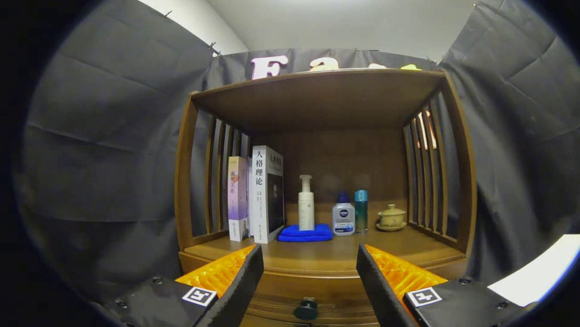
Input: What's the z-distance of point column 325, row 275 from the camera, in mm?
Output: Roughly 267 mm.
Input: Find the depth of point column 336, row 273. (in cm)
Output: Roughly 26.9 cm.
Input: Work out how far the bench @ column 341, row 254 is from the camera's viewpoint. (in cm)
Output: Roughly 35.1 cm.
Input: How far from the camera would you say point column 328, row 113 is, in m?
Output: Roughly 0.521 m.
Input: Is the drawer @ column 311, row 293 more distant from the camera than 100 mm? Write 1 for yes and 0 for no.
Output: 1
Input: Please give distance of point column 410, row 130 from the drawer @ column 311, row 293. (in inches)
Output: Roughly 23.7 in.
